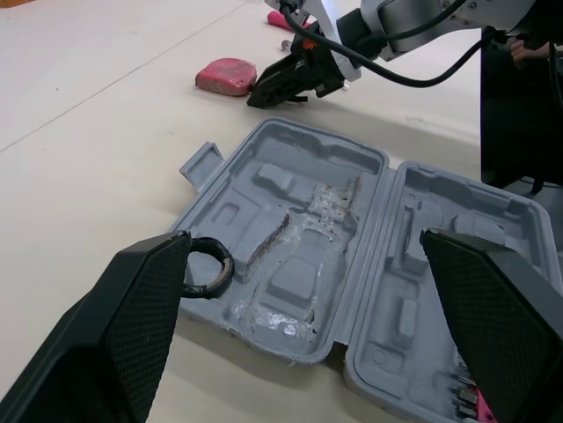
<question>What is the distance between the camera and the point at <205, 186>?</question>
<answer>By my estimate, the point at <205, 186> is 0.246 m from the camera.</answer>
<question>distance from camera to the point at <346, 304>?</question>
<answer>Relative to the camera, the point at <346, 304> sits at a depth of 0.204 m.</answer>
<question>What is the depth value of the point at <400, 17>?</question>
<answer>The camera depth at the point at <400, 17> is 0.289 m.</answer>
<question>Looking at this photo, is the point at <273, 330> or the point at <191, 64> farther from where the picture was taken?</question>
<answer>Comparing how far the point at <273, 330> and the point at <191, 64> are from the camera, the farther is the point at <191, 64>.</answer>
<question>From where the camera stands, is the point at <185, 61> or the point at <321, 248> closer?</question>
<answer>Comparing the point at <185, 61> with the point at <321, 248>, the nearer to the camera is the point at <321, 248>.</answer>
